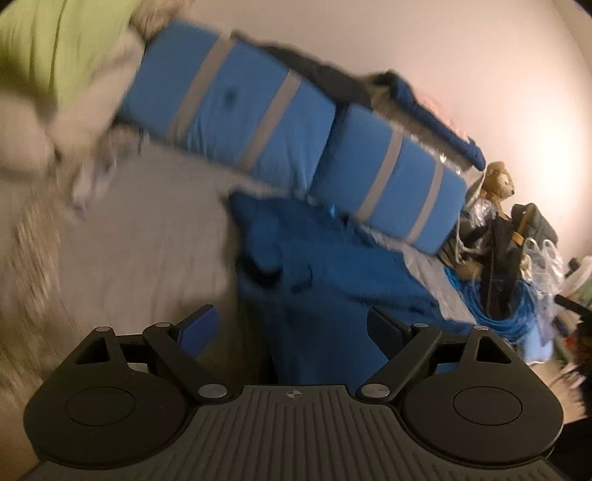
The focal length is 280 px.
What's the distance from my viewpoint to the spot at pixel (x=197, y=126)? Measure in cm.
roughly 56.9 cm
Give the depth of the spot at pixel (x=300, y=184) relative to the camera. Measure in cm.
roughly 72.1 cm
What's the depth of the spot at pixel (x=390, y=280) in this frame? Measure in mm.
roughly 563 mm
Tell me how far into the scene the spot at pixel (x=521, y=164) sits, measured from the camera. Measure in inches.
roughly 43.5 in
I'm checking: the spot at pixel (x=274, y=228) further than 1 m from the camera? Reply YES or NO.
NO
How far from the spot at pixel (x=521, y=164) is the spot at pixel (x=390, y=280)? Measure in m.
roughly 1.338 m
